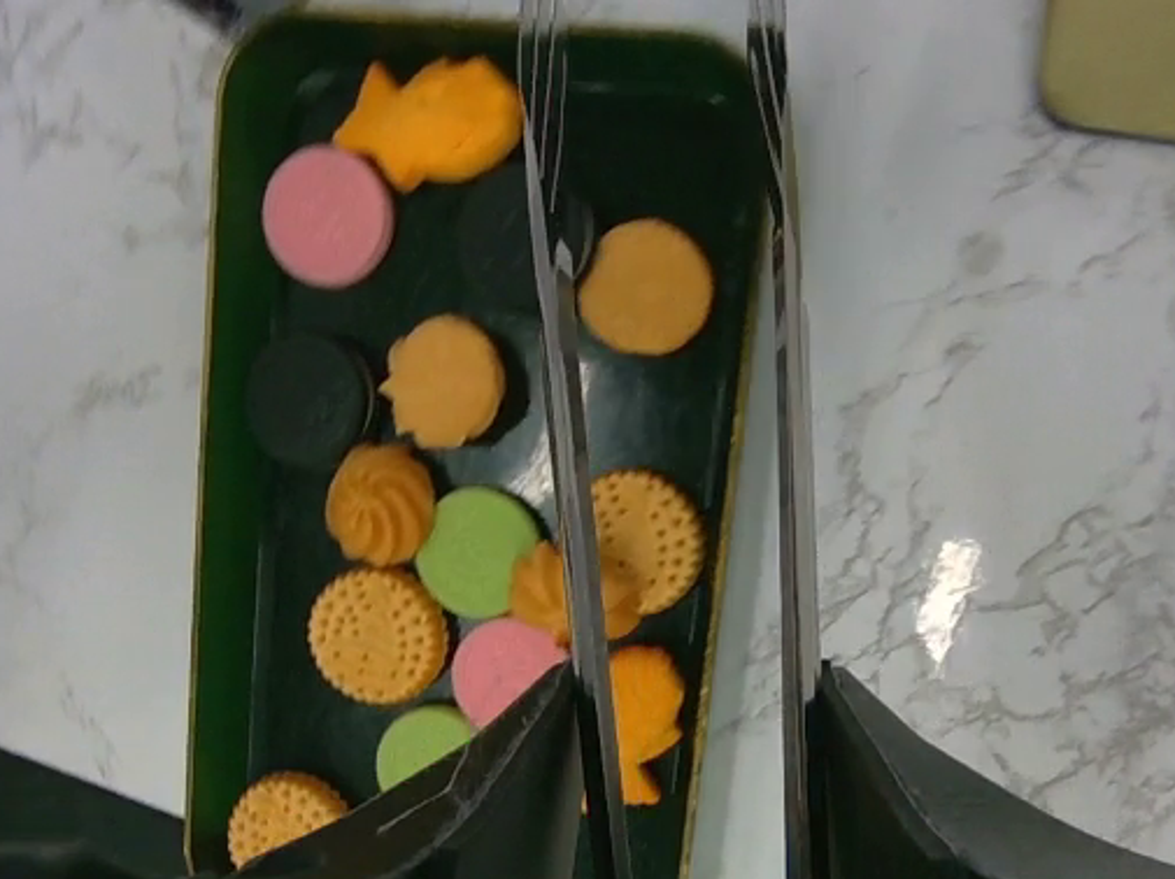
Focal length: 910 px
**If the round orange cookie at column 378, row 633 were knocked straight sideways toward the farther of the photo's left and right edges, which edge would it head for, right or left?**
right

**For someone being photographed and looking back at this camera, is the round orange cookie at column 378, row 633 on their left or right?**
right

